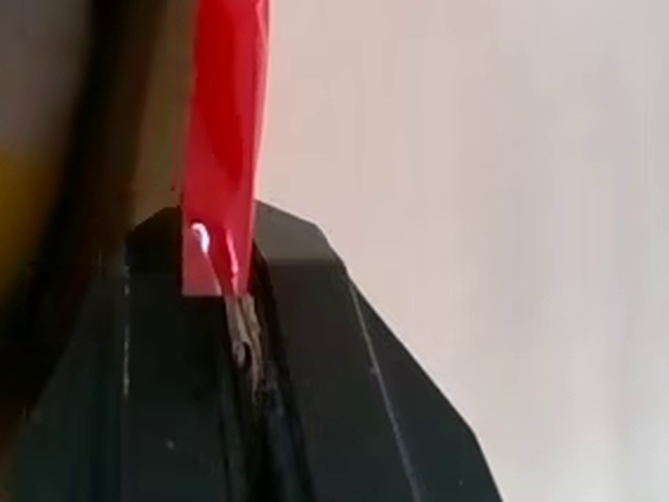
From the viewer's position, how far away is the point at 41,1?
0.126 meters

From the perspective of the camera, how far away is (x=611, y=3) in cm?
20.6

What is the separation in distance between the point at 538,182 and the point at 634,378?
4.5 centimetres

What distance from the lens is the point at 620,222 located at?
0.681 ft

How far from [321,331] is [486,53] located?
5.72 inches

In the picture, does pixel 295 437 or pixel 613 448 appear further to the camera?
pixel 613 448

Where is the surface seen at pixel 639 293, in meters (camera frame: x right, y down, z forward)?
(0.062, 0.008, 0.209)

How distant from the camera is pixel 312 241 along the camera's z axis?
7.9cm

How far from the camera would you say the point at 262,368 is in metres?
0.067

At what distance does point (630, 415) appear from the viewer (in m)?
0.209

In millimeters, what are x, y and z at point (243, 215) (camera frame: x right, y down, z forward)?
(-7, -3, 68)

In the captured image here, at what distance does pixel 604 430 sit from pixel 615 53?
0.079 m

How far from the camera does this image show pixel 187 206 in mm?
67

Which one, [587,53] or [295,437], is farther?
[587,53]

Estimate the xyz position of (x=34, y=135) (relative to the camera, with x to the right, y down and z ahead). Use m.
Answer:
(-0.044, -0.017, 0.131)

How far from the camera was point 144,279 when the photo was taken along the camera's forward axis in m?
0.071

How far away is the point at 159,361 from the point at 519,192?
0.492 feet

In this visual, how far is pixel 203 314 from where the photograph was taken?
0.069m
